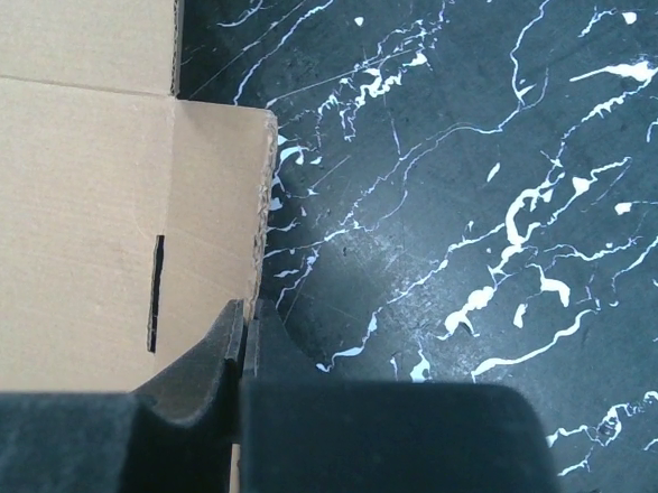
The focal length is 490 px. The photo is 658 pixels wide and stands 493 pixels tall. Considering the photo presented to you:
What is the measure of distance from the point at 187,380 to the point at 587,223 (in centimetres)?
21.7

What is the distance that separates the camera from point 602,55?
0.806ft

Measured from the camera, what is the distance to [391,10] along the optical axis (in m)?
0.25

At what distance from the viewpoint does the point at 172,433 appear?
42 millimetres

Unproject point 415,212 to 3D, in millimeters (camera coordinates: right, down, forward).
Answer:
(41, -17, 245)

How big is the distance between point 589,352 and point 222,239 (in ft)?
0.57

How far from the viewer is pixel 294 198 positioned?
249 millimetres

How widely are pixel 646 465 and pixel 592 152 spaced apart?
5.65 inches

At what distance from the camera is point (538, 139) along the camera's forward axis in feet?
0.80

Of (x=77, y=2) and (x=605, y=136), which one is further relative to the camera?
(x=605, y=136)

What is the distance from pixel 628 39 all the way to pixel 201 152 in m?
0.21

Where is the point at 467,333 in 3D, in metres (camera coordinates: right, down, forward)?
(0.065, 0.041, 0.239)

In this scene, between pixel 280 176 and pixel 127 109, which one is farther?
pixel 280 176

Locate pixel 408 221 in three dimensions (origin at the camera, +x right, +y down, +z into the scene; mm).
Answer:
(38, -12, 245)

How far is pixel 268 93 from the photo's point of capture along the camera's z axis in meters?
0.25

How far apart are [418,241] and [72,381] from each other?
191 mm

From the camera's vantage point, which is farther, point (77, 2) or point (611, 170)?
point (611, 170)

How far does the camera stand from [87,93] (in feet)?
0.72

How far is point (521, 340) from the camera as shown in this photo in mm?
238

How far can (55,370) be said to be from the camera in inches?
9.38

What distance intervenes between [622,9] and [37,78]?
0.28m
